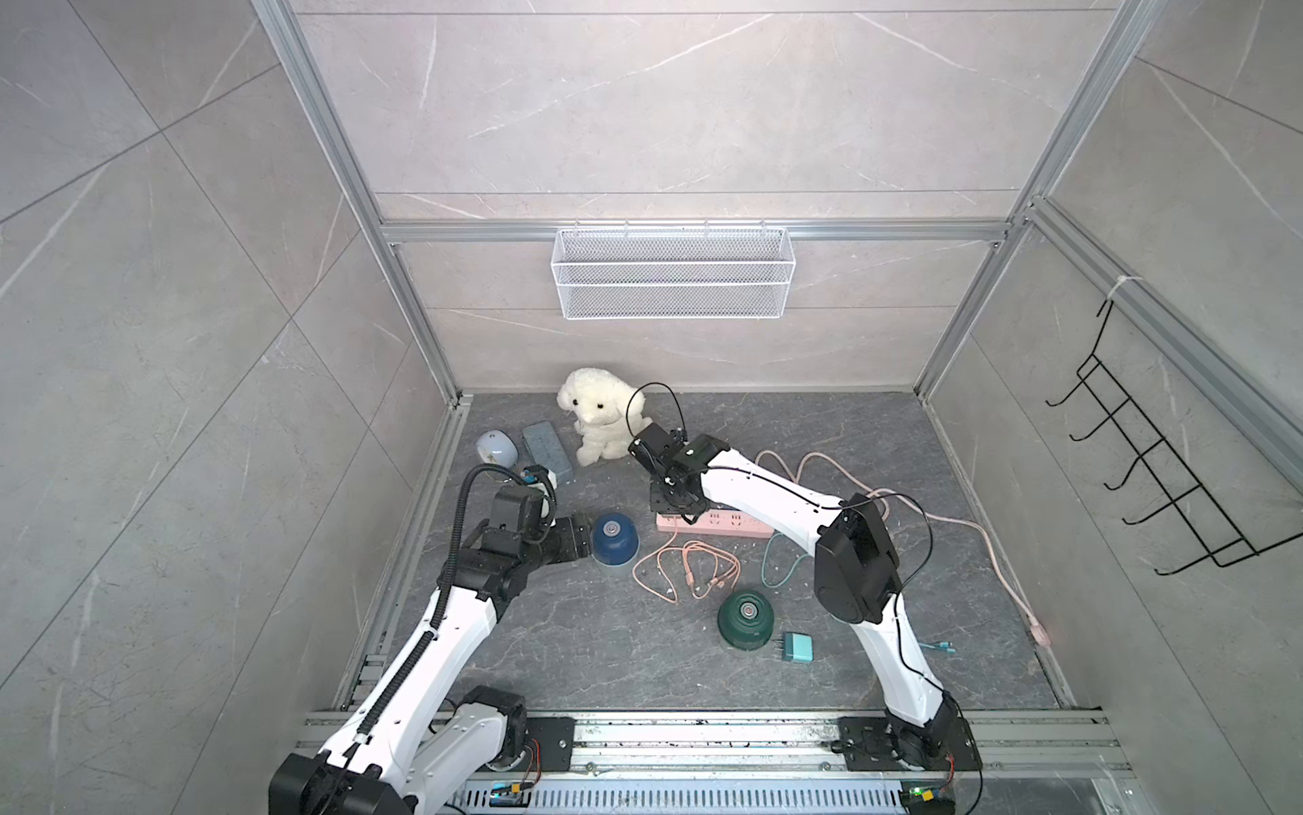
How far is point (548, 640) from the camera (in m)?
0.855
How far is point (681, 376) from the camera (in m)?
1.249
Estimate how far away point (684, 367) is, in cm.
121.9
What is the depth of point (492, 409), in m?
1.206
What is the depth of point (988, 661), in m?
0.829
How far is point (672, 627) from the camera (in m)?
0.868
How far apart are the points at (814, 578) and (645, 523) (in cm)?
47.1
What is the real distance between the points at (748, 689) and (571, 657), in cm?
29.9
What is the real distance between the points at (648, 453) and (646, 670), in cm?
37.1
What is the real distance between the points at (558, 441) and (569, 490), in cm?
11.7
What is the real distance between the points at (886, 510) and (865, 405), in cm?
30.5
